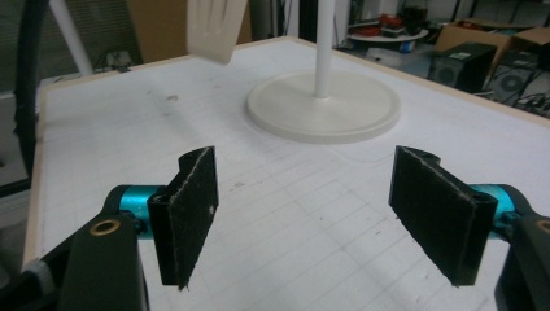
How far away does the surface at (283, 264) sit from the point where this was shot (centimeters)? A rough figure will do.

Looks like 20 cm.

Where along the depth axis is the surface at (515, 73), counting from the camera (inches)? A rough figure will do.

Maybe 54 in.

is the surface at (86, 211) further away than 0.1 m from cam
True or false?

true

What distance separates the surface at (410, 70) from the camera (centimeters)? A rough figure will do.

Roughly 228 cm from the viewpoint.

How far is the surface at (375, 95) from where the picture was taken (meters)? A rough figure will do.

0.39 m, roughly.

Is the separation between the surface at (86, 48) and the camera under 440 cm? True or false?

true

